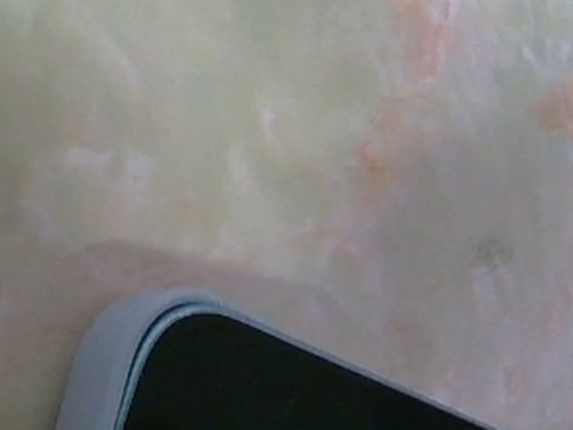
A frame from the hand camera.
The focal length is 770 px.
- Between point (532, 152) and point (136, 297), which is at greater depth?
= point (532, 152)
- Check whether the distance from the camera to point (205, 191) is below 26 cm.
= yes
- Is point (466, 187) located more distant from the camera compared to point (22, 215)?
= yes
- i need the depth for point (416, 85)
[cm] Just the number.
= 19.7
- Camera distance of point (519, 413), in cm? Just the number.
= 21.6
- Find the real distance, not the image one, between point (466, 187) and point (519, 413). [cm] Just the number.
= 6.2
